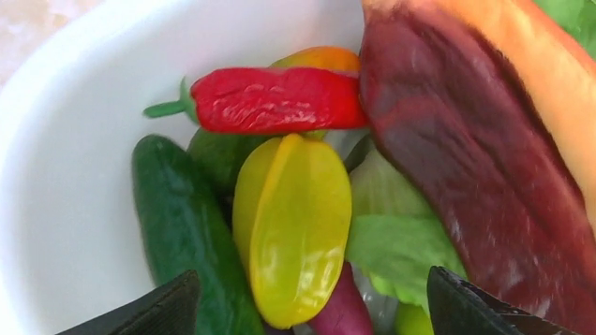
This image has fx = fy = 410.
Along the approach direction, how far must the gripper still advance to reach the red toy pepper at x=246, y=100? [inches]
2.9 in
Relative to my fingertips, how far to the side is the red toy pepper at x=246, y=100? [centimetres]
3.0 cm left
